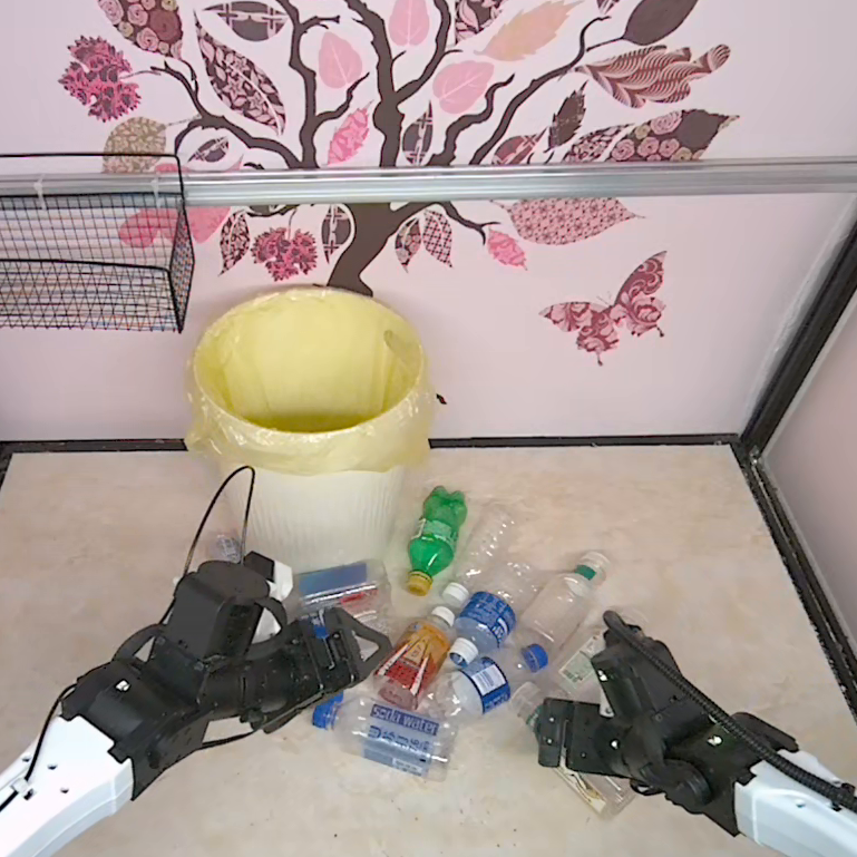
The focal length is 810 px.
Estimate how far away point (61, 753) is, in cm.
51.2
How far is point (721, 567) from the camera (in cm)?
109.5
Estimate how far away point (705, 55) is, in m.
0.864
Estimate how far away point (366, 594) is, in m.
1.006
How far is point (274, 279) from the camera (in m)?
1.072
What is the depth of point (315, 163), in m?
0.949
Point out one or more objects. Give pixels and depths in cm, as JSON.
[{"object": "green bottle near bin", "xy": [441, 514], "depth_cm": 109.3}, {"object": "yellow plastic bin liner", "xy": [290, 381], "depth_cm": 107.9}, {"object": "soda water labelled bottle", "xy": [403, 740], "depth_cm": 87.4}, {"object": "clear unlabelled crumpled bottle", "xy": [489, 551], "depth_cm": 104.7}]
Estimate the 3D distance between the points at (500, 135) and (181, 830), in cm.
85.8
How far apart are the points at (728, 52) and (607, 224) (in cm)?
21.7
